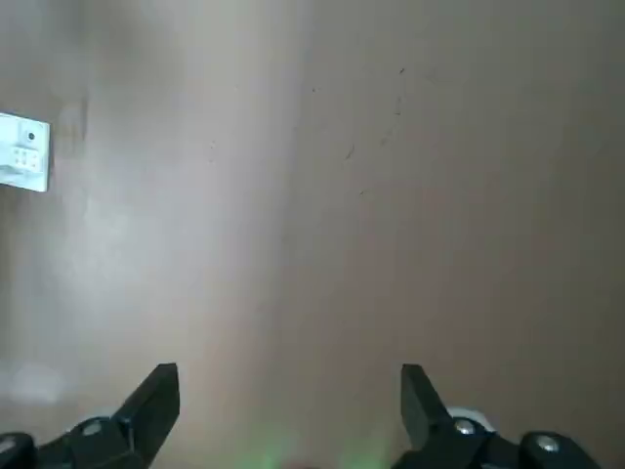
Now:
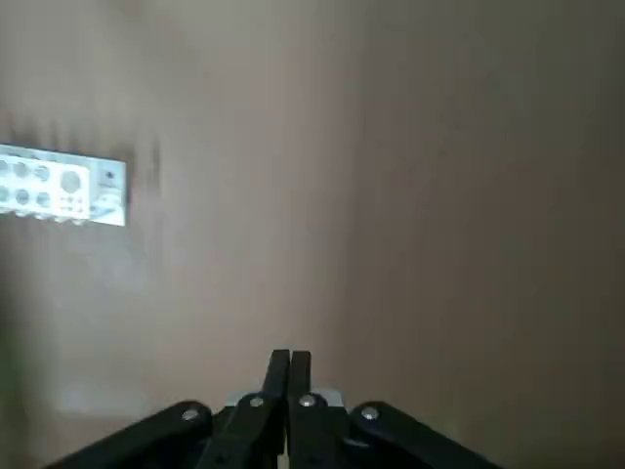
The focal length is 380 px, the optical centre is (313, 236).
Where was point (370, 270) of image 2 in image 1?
[301, 261]
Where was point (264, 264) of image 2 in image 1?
[191, 246]
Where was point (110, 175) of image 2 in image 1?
[31, 136]
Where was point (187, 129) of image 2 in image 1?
[117, 95]
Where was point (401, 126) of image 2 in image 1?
[341, 114]
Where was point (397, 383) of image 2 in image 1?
[324, 382]
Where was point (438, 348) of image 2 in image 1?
[367, 348]
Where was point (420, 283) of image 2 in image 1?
[351, 279]
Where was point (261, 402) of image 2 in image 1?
on the gripper
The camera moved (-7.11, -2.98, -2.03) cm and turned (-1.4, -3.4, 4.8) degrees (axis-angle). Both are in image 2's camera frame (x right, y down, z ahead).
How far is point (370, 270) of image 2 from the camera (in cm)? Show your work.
In image 1: (301, 261)
Lens distortion: small
With the camera's turn undone = (301, 261) rotated by (1.4, 3.4, -4.8) degrees = (325, 252)
Shift in x = 325 - 370 = -45 px
Pixels from centre = 325 - 313 = 12 px
Depth = (focal length × move right - pixels from centre × move ahead) / shift = (380 × (-7.11) - 12 × (-2.03)) / (-45) = (-2701.8 - (-24.36)) / (-45) = -2677.44 / (-45) = 59.5 cm
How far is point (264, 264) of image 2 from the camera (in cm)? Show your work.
In image 1: (191, 246)
Lens distortion: small
With the camera's turn undone = (191, 246) rotated by (1.4, 3.4, -4.8) degrees = (216, 246)
Shift in x = 216 - 264 = -48 px
Pixels from centre = 216 - 313 = -97 px
Depth = (focal length × move right - pixels from centre × move ahead) / shift = (380 × (-7.11) - (-97) × (-2.03)) / (-48) = (-2701.8 - 196.91) / (-48) = -2898.71 / (-48) = 60.4 cm
